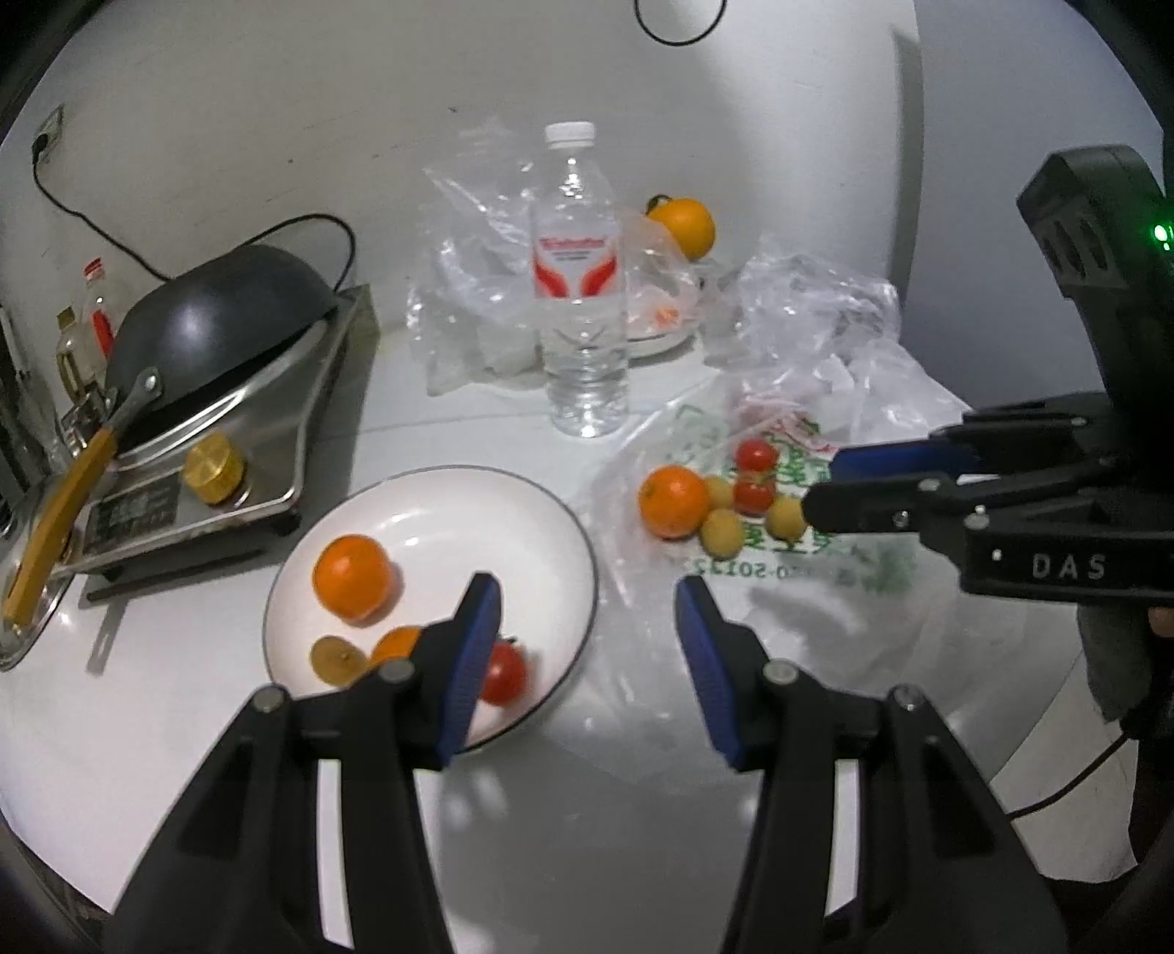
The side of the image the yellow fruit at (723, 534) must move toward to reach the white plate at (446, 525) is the left.
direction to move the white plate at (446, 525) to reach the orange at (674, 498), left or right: right
